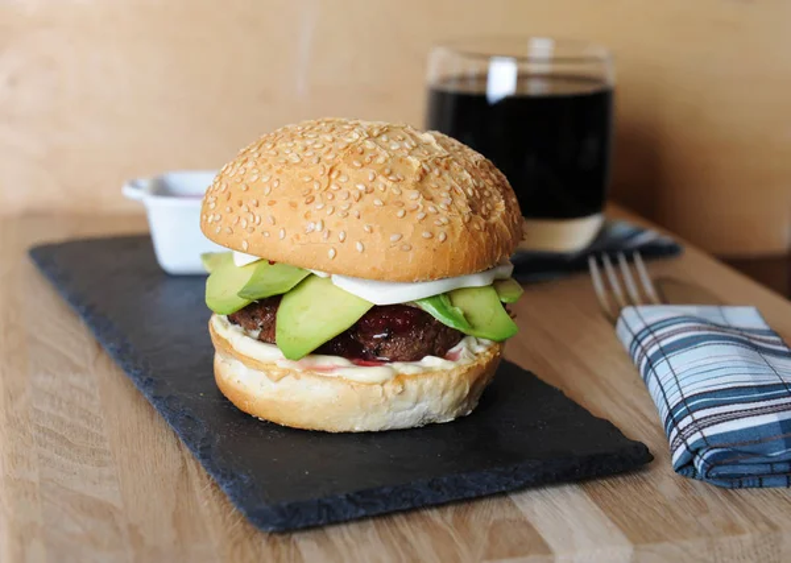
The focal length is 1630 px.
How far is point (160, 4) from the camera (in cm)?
80.8
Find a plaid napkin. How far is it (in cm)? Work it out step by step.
Pixel: (601, 244)
Opposite edges: (514, 269), (671, 239)
Apparent span = sqrt((671 - 514)^2 + (269 - 239)^2) = 160 px
Actual span: about 7.6 cm
Depth = focal length * actual span / apparent span = 1630 * 7.6 / 160 = 77.4 cm
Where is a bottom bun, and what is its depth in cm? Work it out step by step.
Pixel: (351, 396)
Opposite edges: (222, 390), (480, 396)
Apparent span = sqrt((480 - 222)^2 + (396 - 390)^2) = 258 px
Actual span: about 8.7 cm
Depth = focal length * actual span / apparent span = 1630 * 8.7 / 258 = 55.0 cm
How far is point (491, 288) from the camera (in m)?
0.57
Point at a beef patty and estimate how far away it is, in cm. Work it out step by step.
Pixel: (365, 332)
Opposite edges: (228, 319), (458, 340)
Apparent span = sqrt((458 - 228)^2 + (340 - 319)^2) = 231 px
Actual span: about 7.8 cm
Depth = focal length * actual span / apparent span = 1630 * 7.8 / 231 = 55.0 cm
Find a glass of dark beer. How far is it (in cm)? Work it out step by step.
Pixel: (534, 127)
Opposite edges: (476, 40), (600, 227)
Apparent span = sqrt((600 - 476)^2 + (227 - 40)^2) = 224 px
Actual span: about 10.3 cm
Depth = focal length * actual span / apparent span = 1630 * 10.3 / 224 = 75.0 cm
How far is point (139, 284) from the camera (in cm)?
70.7
